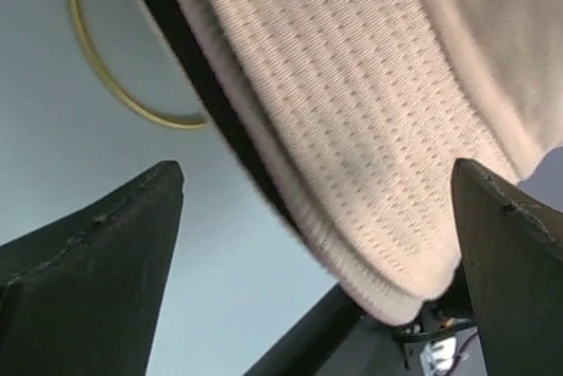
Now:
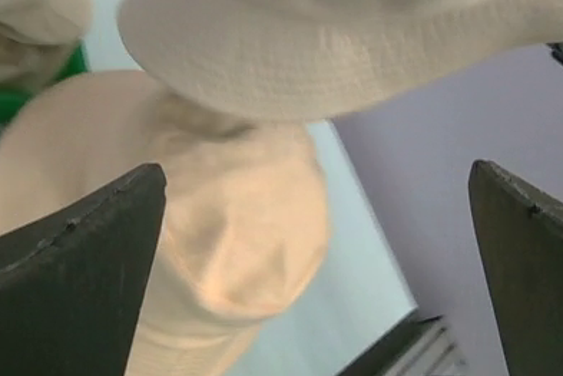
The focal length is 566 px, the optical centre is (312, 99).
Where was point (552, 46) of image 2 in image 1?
moved
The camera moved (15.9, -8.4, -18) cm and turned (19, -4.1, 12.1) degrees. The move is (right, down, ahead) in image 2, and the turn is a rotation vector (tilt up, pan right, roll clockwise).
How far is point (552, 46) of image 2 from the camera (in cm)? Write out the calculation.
Same point in image 1: it moved, so can't triangulate
Depth by eye ≈ 35.4 cm
